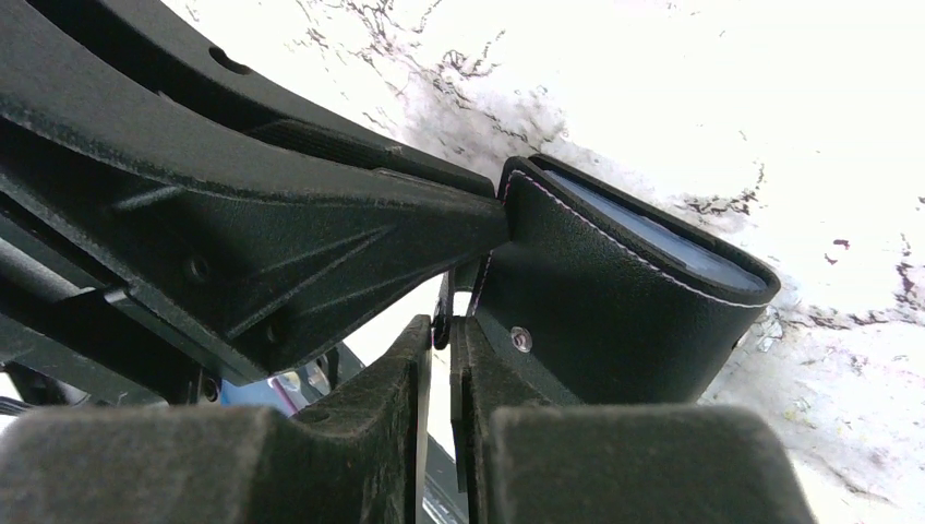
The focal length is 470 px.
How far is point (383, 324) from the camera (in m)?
0.260
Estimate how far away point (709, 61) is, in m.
0.101
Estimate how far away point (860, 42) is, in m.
0.083
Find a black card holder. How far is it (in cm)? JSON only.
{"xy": [617, 299], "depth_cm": 11.7}
